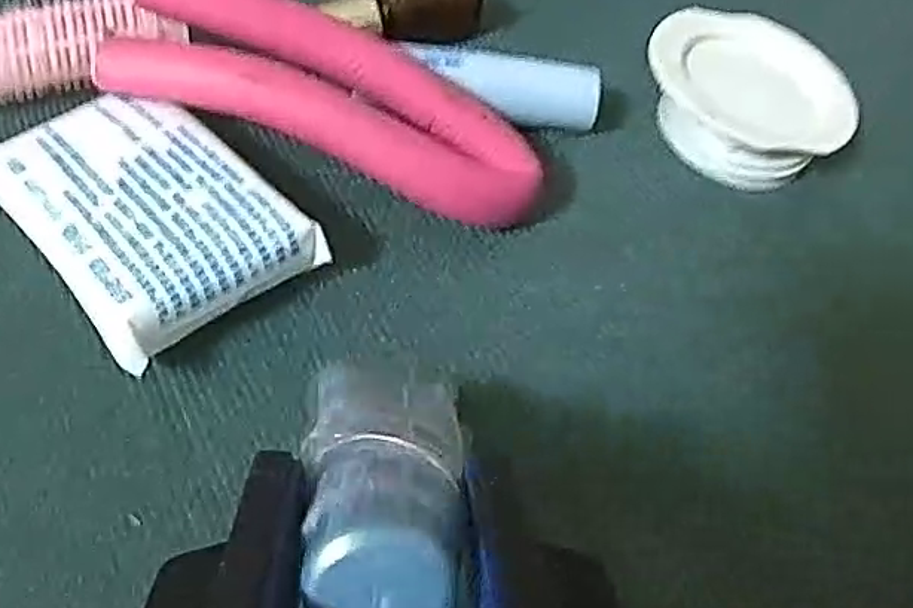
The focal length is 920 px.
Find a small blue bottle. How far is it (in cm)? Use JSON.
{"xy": [382, 577], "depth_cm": 10.3}
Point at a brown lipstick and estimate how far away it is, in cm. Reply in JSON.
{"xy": [414, 2], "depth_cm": 26.5}
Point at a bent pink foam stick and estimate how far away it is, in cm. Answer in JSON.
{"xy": [342, 101], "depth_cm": 21.7}
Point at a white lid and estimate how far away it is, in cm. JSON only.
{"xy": [753, 94], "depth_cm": 25.3}
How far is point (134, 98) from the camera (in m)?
0.229
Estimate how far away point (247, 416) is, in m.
0.188
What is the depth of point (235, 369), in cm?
19.6
